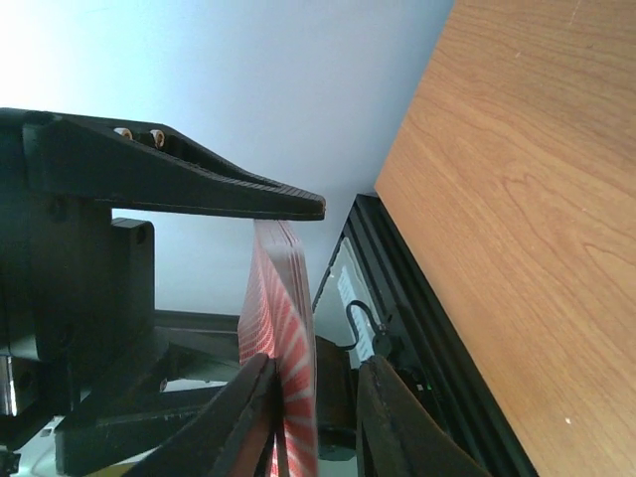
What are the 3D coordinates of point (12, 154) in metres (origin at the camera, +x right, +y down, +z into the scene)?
(-0.078, -0.021, 0.099)

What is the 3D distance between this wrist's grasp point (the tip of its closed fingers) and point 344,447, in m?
0.236

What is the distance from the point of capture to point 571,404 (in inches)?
8.70

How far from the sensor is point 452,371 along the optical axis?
0.321 m

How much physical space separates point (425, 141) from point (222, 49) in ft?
0.802

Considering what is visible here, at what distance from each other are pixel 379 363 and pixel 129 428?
8.8cm

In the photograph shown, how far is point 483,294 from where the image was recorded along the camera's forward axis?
11.79 inches

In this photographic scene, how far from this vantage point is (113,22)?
0.397 meters

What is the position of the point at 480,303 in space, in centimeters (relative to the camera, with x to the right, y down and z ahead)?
(12.5, 5.1, 30.0)

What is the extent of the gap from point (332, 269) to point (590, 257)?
16.64 inches

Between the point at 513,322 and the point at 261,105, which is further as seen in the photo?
the point at 261,105

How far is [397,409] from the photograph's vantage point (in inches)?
2.50

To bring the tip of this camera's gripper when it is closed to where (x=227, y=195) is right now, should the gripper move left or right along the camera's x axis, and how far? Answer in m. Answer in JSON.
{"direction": "left", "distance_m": 0.027}

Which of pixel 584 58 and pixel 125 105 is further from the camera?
pixel 125 105

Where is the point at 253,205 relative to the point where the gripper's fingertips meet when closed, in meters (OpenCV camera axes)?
(-0.020, -0.043, 0.017)

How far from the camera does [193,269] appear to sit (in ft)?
1.978

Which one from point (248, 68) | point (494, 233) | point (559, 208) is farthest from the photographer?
point (248, 68)

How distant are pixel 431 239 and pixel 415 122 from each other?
143mm

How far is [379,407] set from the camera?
67 millimetres

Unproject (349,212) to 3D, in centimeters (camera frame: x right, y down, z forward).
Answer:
(4.6, -3.9, 58.8)

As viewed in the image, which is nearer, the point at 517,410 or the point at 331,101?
the point at 517,410

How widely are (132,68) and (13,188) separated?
0.390m

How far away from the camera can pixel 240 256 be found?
0.600m

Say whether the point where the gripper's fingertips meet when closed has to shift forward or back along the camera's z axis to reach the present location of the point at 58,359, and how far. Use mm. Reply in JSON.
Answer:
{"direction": "forward", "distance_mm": 22}

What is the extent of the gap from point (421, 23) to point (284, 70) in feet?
0.538

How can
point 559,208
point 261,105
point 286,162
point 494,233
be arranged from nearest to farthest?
1. point 559,208
2. point 494,233
3. point 261,105
4. point 286,162

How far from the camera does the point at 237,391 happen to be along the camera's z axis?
0.226ft
